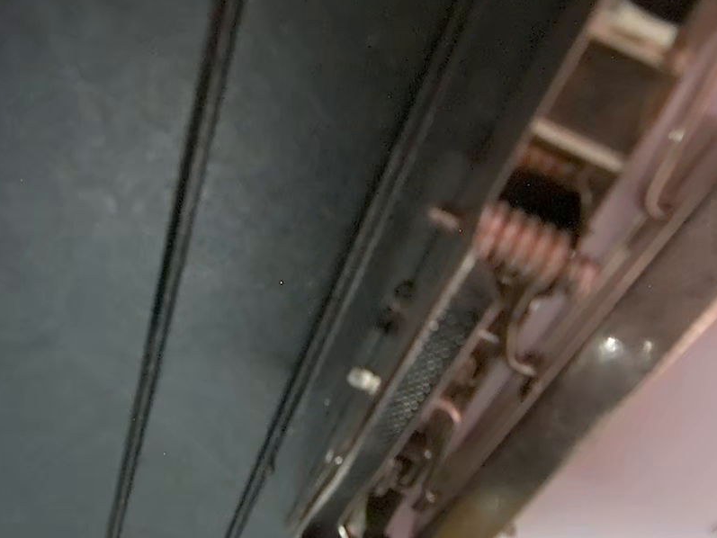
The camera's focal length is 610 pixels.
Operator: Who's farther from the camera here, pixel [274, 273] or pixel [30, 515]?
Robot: Pixel [30, 515].
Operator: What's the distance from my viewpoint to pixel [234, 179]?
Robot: Roughly 6.3 cm.
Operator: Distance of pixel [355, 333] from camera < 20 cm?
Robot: Yes.
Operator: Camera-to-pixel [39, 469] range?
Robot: Roughly 10.0 cm.
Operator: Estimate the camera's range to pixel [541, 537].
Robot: Roughly 9.2 cm.
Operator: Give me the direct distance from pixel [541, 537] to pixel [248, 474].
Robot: Roughly 4.4 cm.
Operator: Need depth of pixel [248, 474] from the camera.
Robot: Roughly 9.5 cm.
